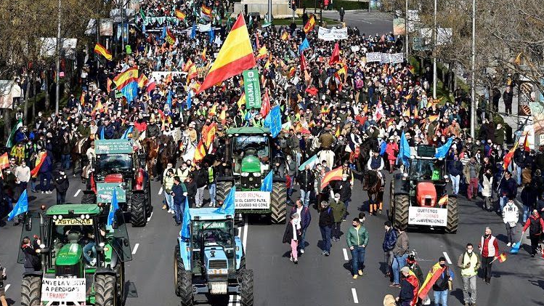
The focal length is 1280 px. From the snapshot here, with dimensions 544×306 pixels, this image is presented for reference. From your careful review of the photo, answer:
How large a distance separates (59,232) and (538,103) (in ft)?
50.5

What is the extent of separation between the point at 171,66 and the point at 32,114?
1187 centimetres

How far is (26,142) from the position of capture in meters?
44.2

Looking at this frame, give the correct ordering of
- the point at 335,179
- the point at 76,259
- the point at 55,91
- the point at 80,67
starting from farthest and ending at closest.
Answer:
the point at 80,67 → the point at 55,91 → the point at 335,179 → the point at 76,259

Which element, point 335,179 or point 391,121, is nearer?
point 335,179

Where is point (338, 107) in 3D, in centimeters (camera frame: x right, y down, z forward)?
(271, -186, 5187)

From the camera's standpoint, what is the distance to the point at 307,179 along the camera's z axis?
3629cm

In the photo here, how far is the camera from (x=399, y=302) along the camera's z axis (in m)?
25.3

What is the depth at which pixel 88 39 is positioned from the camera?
2714 inches

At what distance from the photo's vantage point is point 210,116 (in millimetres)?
48391

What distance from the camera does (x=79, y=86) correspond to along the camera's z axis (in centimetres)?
6873

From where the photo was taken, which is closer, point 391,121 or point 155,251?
point 155,251

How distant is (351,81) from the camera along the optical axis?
6279 centimetres

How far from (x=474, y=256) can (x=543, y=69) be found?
57.2 feet

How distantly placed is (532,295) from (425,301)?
339 centimetres

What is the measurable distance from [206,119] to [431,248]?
17562mm

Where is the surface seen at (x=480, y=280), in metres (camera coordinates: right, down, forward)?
(4.83, 2.94, 29.74)

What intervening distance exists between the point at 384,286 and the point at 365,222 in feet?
25.2

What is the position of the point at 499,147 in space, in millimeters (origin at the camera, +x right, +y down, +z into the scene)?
(8284, -213, 46697)

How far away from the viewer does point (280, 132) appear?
4569 cm

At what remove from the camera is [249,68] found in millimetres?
43480

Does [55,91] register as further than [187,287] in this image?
Yes

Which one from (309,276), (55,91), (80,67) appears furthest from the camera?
(80,67)
